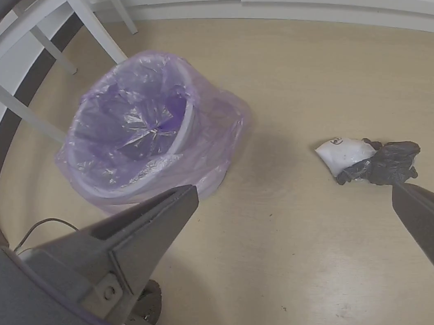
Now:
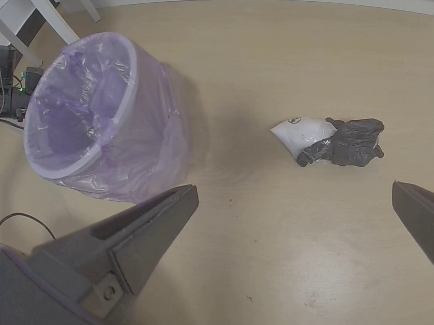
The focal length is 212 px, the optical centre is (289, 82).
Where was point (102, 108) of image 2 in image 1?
[151, 123]
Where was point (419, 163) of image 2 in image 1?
out of view
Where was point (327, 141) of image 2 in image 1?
[367, 161]
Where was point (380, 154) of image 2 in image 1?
[414, 175]
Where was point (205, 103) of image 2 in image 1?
[246, 120]
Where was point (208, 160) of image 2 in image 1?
[249, 175]
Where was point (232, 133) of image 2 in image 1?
[273, 150]
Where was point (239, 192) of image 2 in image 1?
[279, 207]
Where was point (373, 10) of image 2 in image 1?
[405, 32]
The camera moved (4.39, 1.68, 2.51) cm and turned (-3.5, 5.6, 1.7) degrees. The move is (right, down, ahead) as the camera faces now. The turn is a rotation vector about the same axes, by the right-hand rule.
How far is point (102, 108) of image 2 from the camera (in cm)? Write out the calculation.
Match in image 1: (151, 123)
Lens distortion: too large to triangulate
Depth by eye ≈ 28.1 cm
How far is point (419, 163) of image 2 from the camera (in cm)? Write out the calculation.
Match in image 1: out of view, so can't triangulate
Depth by eye ≈ 39.8 cm
